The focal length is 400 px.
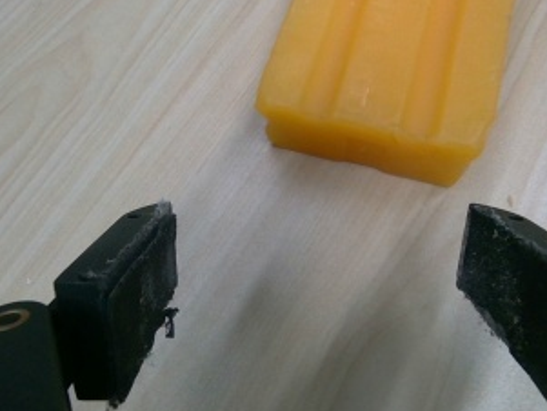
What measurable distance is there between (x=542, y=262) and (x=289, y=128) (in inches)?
3.22

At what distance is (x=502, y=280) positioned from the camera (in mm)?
81

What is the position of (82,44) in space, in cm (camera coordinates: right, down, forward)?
(-8.7, -7.3, 18.0)

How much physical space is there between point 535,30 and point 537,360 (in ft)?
0.449

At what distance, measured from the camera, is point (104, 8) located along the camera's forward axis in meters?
0.186

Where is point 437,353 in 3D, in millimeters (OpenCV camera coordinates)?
(51, 46, 120)

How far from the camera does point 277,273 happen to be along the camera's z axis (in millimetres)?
135

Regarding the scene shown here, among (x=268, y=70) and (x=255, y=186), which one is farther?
(x=255, y=186)

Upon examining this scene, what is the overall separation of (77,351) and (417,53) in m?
0.118

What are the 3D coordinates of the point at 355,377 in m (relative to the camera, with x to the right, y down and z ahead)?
(0.025, 0.053, 0.122)

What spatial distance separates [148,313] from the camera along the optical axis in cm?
8.1

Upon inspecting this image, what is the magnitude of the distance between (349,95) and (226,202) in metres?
0.058

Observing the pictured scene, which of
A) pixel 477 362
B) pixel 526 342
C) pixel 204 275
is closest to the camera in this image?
pixel 526 342

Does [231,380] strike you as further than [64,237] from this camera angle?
No

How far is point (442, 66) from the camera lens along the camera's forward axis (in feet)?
0.386

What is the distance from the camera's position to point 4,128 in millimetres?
171

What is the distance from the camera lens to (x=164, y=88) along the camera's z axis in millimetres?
166

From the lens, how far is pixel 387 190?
139 millimetres

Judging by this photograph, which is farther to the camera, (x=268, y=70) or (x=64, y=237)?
(x=64, y=237)

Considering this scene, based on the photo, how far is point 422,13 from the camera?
12.4cm

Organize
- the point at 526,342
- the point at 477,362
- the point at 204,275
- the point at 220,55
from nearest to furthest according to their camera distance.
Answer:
the point at 526,342, the point at 477,362, the point at 204,275, the point at 220,55

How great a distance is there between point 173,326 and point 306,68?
9.6 cm
